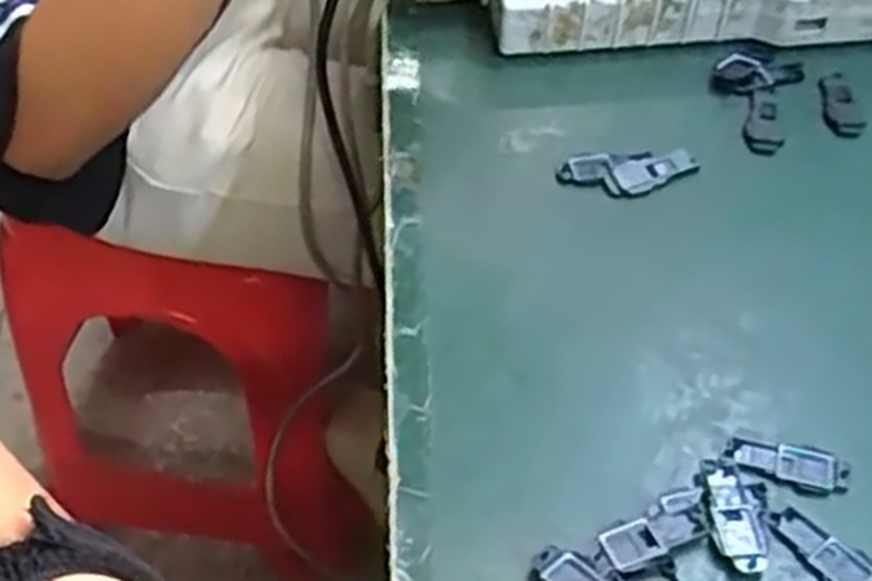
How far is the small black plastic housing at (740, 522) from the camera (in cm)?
33.8
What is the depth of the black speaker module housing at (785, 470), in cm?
35.1
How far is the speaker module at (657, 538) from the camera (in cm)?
33.4
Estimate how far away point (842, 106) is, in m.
0.46
